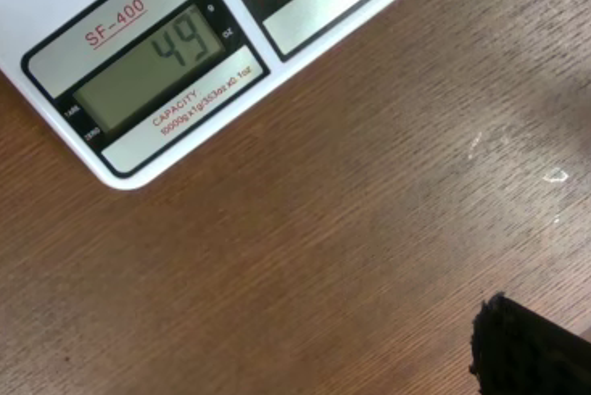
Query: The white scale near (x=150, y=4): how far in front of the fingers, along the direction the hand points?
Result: 10.7cm.
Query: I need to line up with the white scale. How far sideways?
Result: Left: 2.9cm.
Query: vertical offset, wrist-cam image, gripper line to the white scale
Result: Up: 3.5cm.
